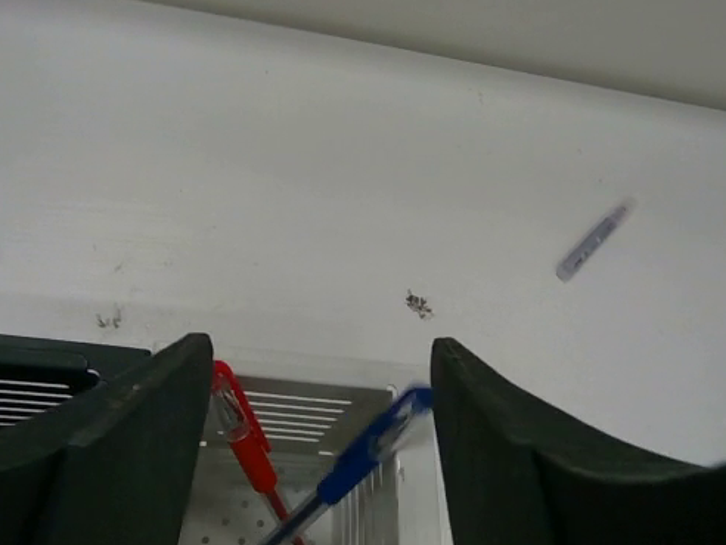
With columns numbered from the right edge, is the column shift that would bring the red pen at (245, 434) to the centre positive or negative?

negative

After a vertical flip (top swapped with bottom), which half of the image would the red pen at (245, 434) be in, left or right?

left

